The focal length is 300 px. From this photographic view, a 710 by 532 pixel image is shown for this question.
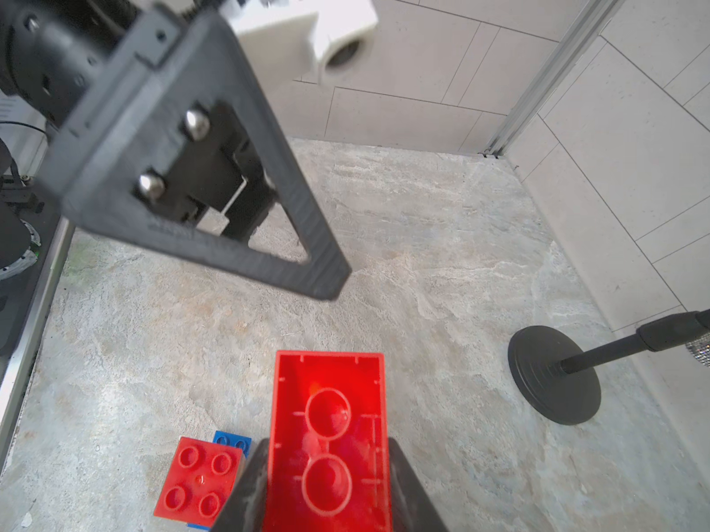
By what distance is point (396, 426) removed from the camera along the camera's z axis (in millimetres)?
312

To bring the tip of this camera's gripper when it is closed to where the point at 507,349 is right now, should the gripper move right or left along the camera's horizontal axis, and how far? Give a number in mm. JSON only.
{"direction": "right", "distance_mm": 205}

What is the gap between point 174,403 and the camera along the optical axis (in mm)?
258

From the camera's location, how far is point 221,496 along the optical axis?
0.134m

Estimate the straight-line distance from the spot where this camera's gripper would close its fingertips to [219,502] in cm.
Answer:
8.3

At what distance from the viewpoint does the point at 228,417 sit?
0.266 meters

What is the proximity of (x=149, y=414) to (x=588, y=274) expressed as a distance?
1.910ft

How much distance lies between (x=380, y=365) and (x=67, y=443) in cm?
29.9

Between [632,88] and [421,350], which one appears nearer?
[421,350]

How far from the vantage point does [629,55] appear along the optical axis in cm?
45.2

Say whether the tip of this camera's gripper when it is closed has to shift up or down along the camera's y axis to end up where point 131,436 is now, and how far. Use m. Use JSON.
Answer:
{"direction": "down", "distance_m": 0.083}

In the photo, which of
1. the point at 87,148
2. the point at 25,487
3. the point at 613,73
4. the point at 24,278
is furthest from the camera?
the point at 613,73

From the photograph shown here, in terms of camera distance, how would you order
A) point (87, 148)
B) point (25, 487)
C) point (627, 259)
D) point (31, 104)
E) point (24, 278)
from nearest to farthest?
point (87, 148)
point (31, 104)
point (25, 487)
point (24, 278)
point (627, 259)

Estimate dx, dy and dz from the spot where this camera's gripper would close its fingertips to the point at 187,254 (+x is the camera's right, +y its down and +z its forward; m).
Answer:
(-0.047, -0.059, 0.002)

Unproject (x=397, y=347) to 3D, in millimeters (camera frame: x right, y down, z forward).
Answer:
(48, 92, 361)

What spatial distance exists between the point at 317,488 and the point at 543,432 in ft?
1.266

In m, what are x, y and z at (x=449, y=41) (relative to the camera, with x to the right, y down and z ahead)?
(0.151, -0.343, 0.527)

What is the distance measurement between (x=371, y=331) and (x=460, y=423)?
0.436 ft

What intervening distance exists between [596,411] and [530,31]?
0.543 metres

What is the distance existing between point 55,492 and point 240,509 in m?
0.276

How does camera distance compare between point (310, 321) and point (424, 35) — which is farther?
point (424, 35)

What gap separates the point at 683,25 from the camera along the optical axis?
1.358 ft

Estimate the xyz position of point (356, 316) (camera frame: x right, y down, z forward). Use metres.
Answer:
(-0.001, 0.059, 0.366)

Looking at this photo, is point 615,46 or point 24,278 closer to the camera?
point 24,278

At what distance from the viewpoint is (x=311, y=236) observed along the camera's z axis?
0.097m

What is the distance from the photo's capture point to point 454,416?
337 mm

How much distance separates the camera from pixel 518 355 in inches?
15.45
